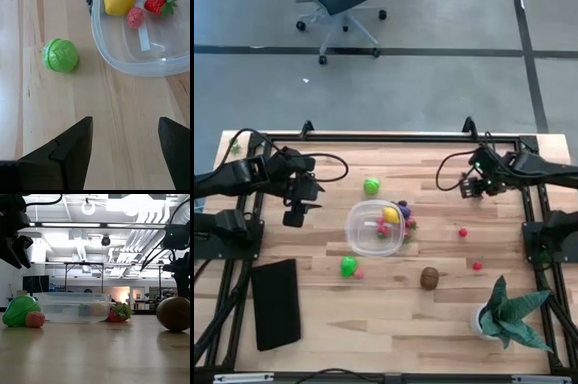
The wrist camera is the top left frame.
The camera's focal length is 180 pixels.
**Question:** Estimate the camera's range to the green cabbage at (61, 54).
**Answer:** Roughly 26 centimetres from the viewpoint.

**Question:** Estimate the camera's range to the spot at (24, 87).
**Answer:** Roughly 30 centimetres from the viewpoint.

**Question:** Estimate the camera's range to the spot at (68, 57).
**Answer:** Roughly 26 centimetres from the viewpoint.

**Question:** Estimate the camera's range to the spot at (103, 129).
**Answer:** Roughly 24 centimetres from the viewpoint.

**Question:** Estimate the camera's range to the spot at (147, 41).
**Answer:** Roughly 25 centimetres from the viewpoint.

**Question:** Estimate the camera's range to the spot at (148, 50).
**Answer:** Roughly 25 centimetres from the viewpoint.

